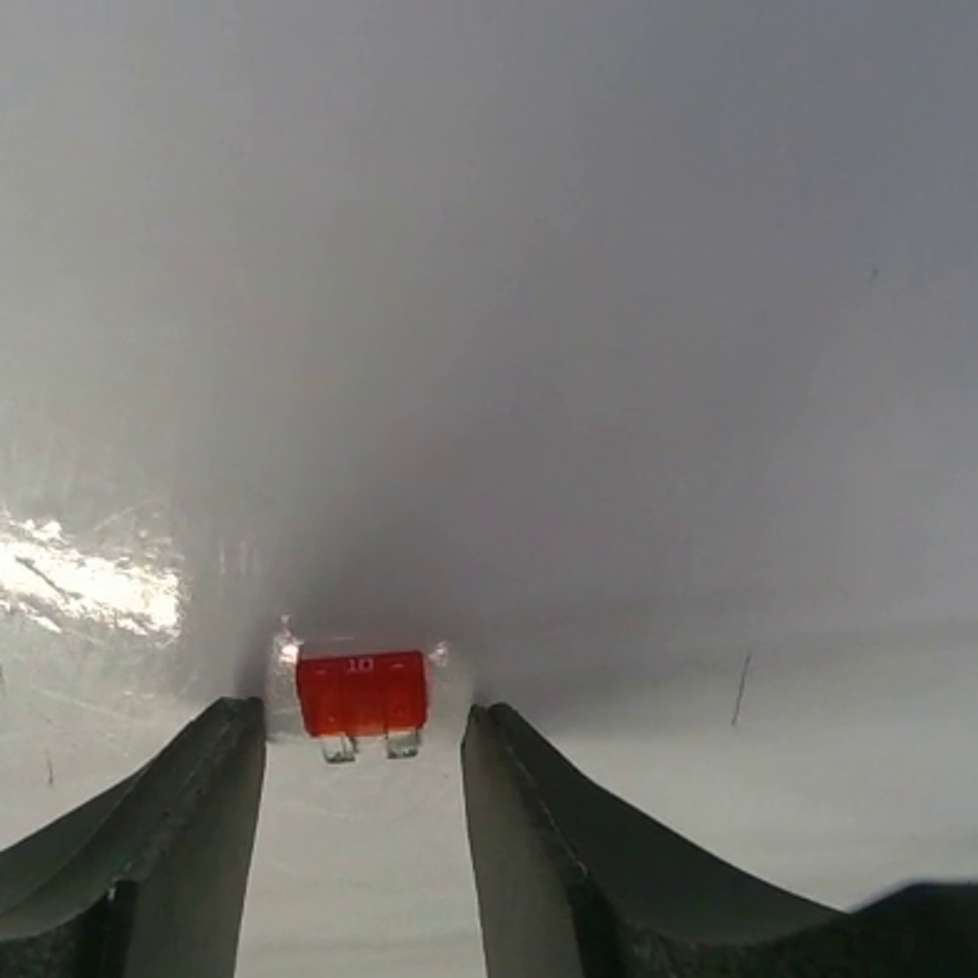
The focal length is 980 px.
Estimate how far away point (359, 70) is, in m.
0.111
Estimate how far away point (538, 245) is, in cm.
12.1
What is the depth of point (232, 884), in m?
0.119
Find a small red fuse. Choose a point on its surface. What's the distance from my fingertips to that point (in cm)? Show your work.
Where the fingertips would meet: at (343, 722), depth ≈ 14.9 cm
Small red fuse: at (354, 695), depth ≈ 14.6 cm
Forward = object depth - fingertip depth = 14.6 - 14.9 = -0.3 cm
Right of the fingertips ≈ 0.2 cm
Down from the fingertips ≈ -0.4 cm
Total distance = sqrt(forward^2 + right^2 + down^2) = sqrt((-0.3)^2 + 0.2^2 + (-0.4)^2) = 0.5 cm
